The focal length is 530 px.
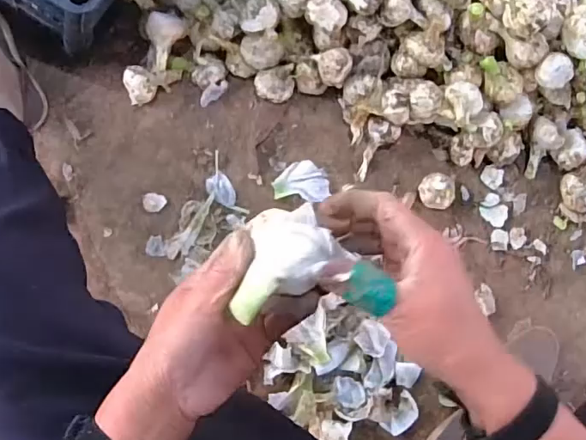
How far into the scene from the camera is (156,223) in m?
0.653

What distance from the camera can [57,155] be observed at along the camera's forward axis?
671 millimetres

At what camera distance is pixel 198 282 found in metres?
0.309

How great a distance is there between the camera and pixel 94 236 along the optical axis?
661mm

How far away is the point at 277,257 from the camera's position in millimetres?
313

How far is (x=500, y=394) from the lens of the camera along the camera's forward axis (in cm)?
27.4

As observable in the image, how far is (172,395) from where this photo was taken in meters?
0.296

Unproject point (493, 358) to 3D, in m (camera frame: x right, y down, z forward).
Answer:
(0.116, 0.075, 0.278)

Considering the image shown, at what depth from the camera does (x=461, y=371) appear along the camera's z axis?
0.913 ft

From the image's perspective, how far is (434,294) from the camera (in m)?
0.285
